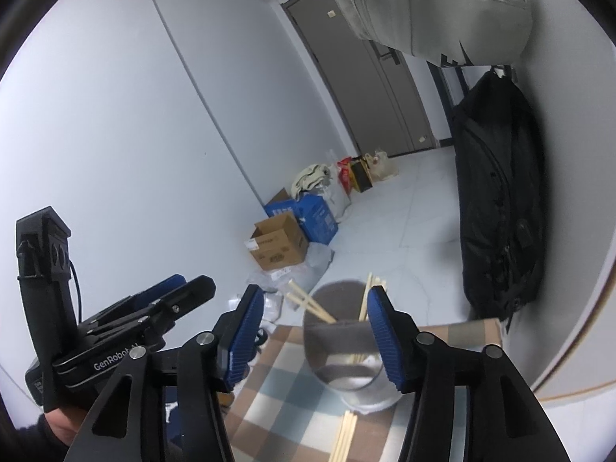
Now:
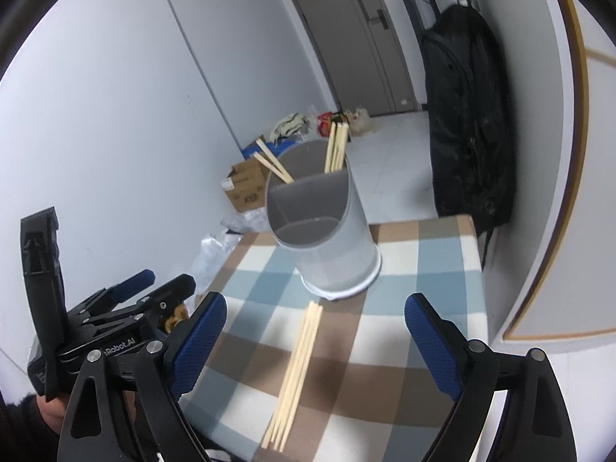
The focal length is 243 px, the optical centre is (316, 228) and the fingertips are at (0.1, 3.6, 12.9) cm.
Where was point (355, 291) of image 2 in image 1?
[385, 406]
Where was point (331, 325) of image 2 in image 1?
[365, 434]
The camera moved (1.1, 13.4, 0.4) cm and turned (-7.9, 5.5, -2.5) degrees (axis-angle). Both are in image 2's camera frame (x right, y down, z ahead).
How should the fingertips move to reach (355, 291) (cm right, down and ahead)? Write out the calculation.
Same point in image 1: (385, 406)
Lens distortion: too large to triangulate
Depth ≈ 29.3 cm
Right of the camera ≈ 4.8 cm
Down from the camera ≈ 7.9 cm
From the fingertips = (right, down, depth) - fingertips = (4.8, 7.9, 29.3) - (0.1, 3.6, 12.9) = (4.7, 4.3, 16.4) cm
Would closing now pinch that exact spot? no
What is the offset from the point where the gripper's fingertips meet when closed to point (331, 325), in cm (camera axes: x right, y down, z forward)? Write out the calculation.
Same point in image 1: (365, 434)
Lens distortion: too large to triangulate
Depth ≈ 28.2 cm
Right of the camera ≈ 1.8 cm
Down from the camera ≈ 11.9 cm
From the fingertips = (right, down, depth) - fingertips = (1.8, 11.9, 28.2) - (0.1, 3.6, 12.9) = (1.7, 8.3, 15.3) cm
Would closing now pinch that exact spot? no
